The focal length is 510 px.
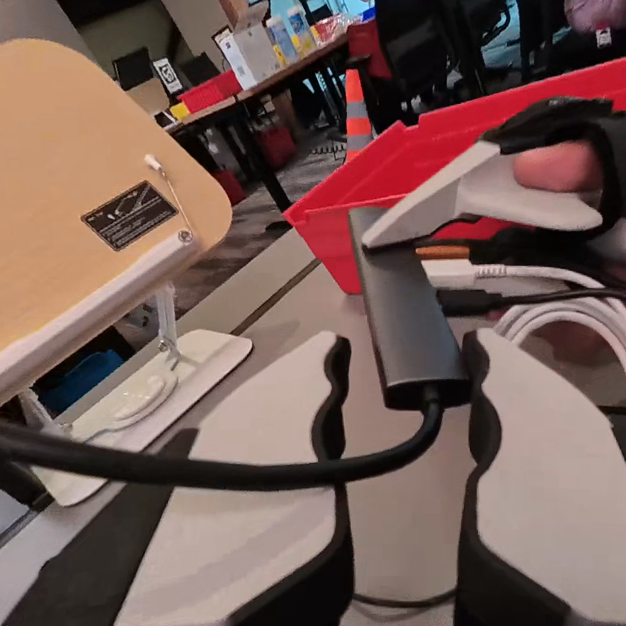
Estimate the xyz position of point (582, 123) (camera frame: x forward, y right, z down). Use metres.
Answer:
(0.173, 0.096, -0.066)

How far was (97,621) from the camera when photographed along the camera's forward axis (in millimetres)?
64

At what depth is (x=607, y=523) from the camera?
64 mm

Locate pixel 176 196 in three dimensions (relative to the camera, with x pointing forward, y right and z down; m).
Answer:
(0.522, -0.117, -0.100)

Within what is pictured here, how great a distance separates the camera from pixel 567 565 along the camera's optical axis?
0.059m

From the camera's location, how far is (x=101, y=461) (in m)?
0.074

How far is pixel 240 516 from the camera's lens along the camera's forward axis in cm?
7.6

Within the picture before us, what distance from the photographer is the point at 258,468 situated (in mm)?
81

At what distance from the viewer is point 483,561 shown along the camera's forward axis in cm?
6.2

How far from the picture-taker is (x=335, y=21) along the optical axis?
3.202m

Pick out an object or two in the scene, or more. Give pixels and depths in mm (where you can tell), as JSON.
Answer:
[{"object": "red bin", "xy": [492, 118]}, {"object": "orange plug", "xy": [443, 254], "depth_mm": 190}, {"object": "black plug", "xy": [463, 300], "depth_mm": 166}, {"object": "dark grey USB hub", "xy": [407, 327], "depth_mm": 139}, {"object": "coiled white cable", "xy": [594, 327]}]
